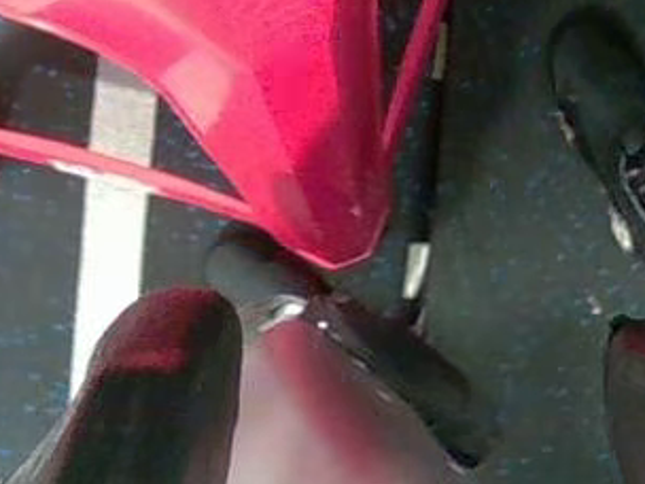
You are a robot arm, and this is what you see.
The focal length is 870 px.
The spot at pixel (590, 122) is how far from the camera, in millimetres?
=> 636
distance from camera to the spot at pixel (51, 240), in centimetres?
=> 67.8
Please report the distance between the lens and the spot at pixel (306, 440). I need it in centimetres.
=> 18.2
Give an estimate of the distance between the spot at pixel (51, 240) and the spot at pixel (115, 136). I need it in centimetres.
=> 9.5
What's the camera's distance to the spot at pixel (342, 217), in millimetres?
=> 520
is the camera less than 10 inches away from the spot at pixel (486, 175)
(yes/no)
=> no
